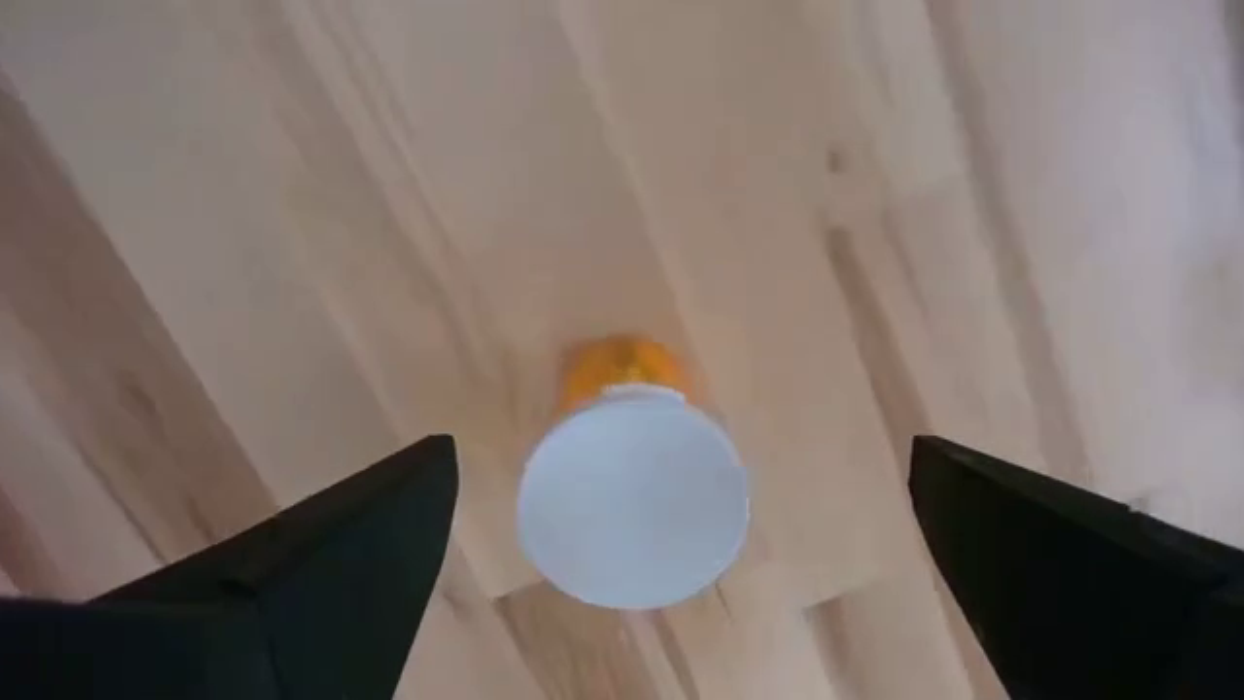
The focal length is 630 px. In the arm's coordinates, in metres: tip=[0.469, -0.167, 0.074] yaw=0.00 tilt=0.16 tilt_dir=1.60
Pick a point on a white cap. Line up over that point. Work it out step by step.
White cap: pixel (632, 494)
Spot straight below the gripper: (690, 443)
Offset right in the picture ≈ -0.010 m
Offset up in the picture ≈ -0.010 m
Picture right, in the arm's axes = (cos(yaw), sin(yaw)) = (cos(0.00), sin(0.00)) = (1.000, 0.000)
Picture up, in the arm's axes = (-sin(yaw), cos(yaw)) = (0.000, 1.000)
Move = offset right × picture right + offset up × picture up = -0.010 × (1.000, 0.000) + (-0.010) × (0.000, 1.000) = (-0.010, -0.010) m
New position = tip + move = (0.469, -0.167) + (-0.010, -0.010) = (0.459, -0.177) m
Distance to move = √((-0.010)² + (-0.010)²) = 0.014 m
Lined up to begin with (within 0.02 m)? 0.014 < 0.02, so yes
